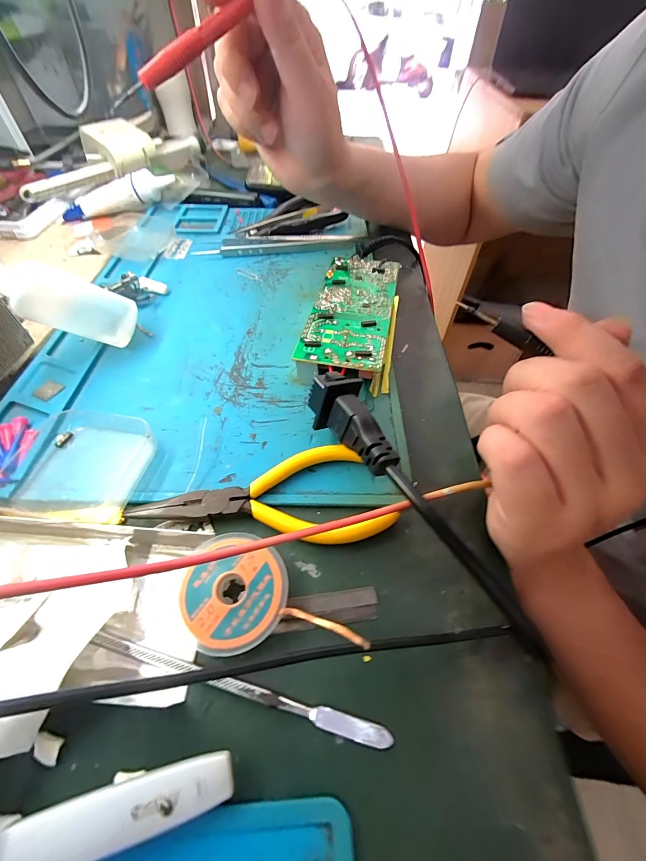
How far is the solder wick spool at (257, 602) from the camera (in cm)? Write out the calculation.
Edge pixels: (184, 623), (338, 624)
Actual span ≈ 6.4 cm
Apparent span = √((338 − 184)² + (624 − 623)²) = 154 px
Focal length ≈ 340 px
Distance = focal length × actual span ÷ apparent span = 340 × 6.4 ÷ 154 = 14.1 cm
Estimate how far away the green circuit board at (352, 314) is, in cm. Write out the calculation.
Edge pixels: (356, 255), (336, 367)
Actual span ≈ 8.5 cm
Apparent span = √((356 − 336)² + (367 − 255)²) = 114 px
Distance = focal length × actual span ÷ apparent span = 340 × 8.5 ÷ 114 = 25.4 cm
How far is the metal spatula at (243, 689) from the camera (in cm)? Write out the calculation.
Edge pixels: (93, 638), (393, 742)
Actual span ≈ 12.0 cm
Apparent span = √((393 − 93)² + (742 − 638)²) = 318 px
Distance = focal length × actual span ÷ apparent span = 340 × 12.0 ÷ 318 = 12.8 cm
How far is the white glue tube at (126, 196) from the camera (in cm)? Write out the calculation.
Edge pixels: (62, 218), (175, 177)
Actual span ≈ 13.5 cm
Apparent span = √((175 − 62)² + (218 − 177)²) = 120 px
Distance = focal length × actual span ÷ apparent span = 340 × 13.5 ÷ 120 = 38.2 cm
